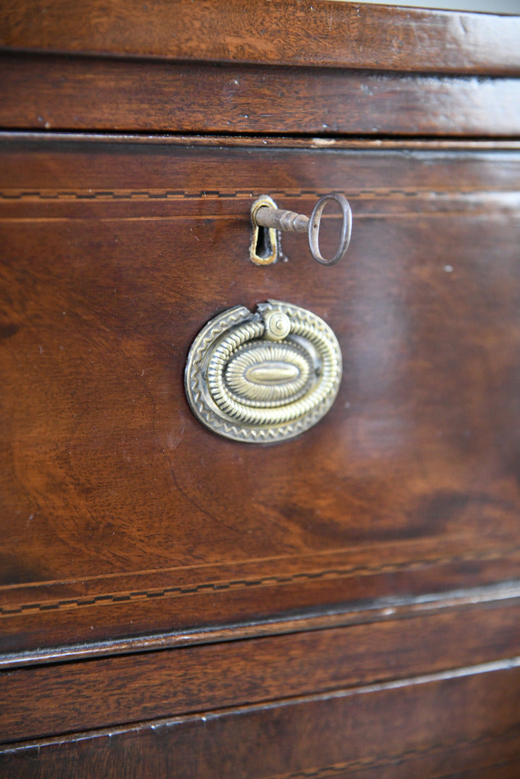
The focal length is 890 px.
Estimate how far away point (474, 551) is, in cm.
38.6
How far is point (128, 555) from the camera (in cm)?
34.0
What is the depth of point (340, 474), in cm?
36.1
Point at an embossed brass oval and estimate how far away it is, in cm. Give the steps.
Position in the image: (263, 372)
Edges: (186, 394), (339, 350)
Size in the image = sqrt((339 - 186)^2 + (394 - 350)^2) = 159 px
Actual size: about 6.0 cm
Depth = focal length * actual size / size in the image = 890 * 6.0 / 159 = 33.6 cm
